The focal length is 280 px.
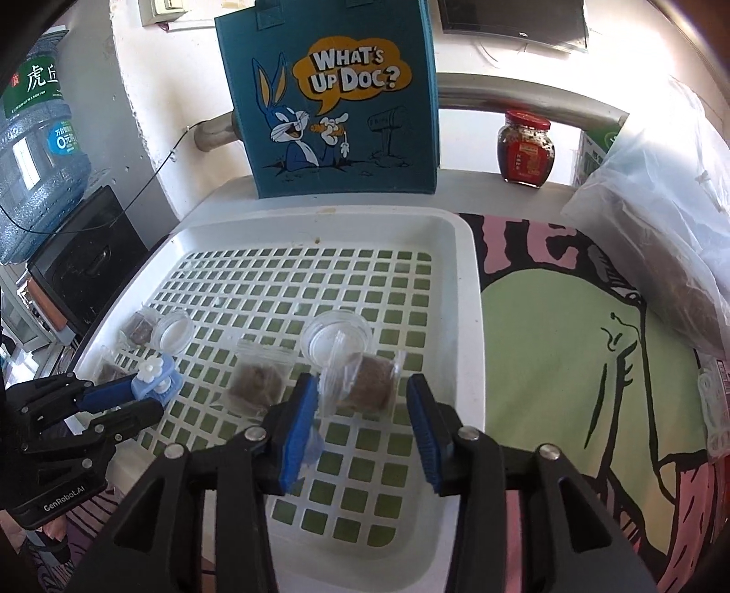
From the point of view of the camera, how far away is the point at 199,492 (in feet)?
0.199

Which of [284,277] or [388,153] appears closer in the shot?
[284,277]

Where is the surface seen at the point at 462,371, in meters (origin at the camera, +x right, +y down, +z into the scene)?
(0.045, 0.028, 0.117)

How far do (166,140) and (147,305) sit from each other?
32.2cm

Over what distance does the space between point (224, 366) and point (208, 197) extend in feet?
1.322

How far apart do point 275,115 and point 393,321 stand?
310 millimetres

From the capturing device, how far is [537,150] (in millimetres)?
263

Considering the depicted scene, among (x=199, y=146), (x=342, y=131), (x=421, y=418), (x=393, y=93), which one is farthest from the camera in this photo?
(x=199, y=146)

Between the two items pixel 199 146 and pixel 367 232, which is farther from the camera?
pixel 199 146

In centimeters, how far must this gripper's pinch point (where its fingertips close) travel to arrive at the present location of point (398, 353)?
3.5

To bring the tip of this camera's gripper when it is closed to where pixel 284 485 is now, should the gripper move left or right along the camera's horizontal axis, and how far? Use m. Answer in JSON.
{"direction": "left", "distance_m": 0.023}

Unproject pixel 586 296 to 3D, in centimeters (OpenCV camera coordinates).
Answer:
(18.0, -0.9, 17.1)

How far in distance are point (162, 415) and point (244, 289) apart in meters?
0.119

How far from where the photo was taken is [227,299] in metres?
0.211

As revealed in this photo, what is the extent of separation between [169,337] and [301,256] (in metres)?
0.134

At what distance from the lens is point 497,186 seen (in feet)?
1.031

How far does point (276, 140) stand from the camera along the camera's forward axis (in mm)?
313

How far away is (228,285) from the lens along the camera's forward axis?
223 millimetres

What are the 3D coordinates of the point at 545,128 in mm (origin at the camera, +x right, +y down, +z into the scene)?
(234, -229, 244)

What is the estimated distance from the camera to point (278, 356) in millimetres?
162

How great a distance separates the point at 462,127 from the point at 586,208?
1.236 m

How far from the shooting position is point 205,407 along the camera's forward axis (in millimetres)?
147

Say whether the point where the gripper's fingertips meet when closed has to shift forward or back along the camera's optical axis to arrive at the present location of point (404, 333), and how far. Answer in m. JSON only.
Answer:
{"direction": "forward", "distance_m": 0.037}

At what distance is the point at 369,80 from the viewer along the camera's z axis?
0.239 metres

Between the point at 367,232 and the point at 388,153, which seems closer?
the point at 367,232

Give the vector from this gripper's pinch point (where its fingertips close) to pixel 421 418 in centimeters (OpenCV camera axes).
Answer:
(2.0, 0.3, -3.7)

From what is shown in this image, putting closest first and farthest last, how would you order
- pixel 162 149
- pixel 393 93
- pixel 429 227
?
pixel 429 227, pixel 393 93, pixel 162 149
